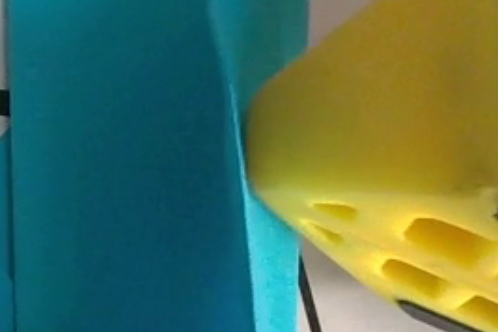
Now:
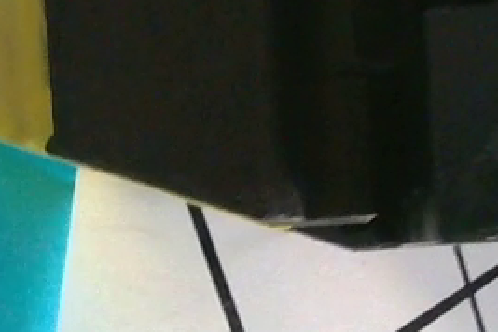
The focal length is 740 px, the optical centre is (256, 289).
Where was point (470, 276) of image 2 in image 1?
out of view
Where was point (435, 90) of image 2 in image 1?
out of view
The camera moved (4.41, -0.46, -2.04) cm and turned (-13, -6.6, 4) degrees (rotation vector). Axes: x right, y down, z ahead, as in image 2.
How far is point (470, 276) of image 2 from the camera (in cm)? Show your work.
Same point in image 1: out of view, so can't triangulate
Estimated depth: about 24.5 cm
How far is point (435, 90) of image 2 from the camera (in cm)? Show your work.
Same point in image 1: out of view, so can't triangulate
Estimated depth: about 7.7 cm
